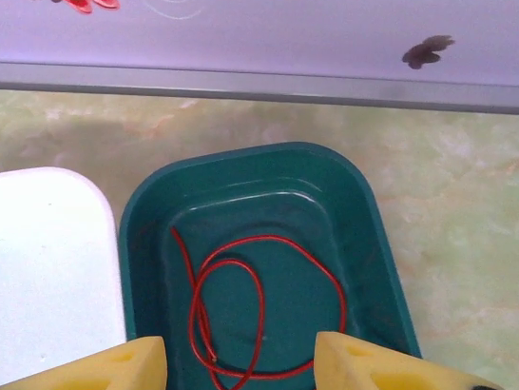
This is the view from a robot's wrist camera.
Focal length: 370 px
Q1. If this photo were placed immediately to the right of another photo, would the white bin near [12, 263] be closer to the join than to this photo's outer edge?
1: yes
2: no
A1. 1: yes

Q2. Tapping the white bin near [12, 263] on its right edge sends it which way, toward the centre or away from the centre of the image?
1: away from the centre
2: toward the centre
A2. 1: away from the centre

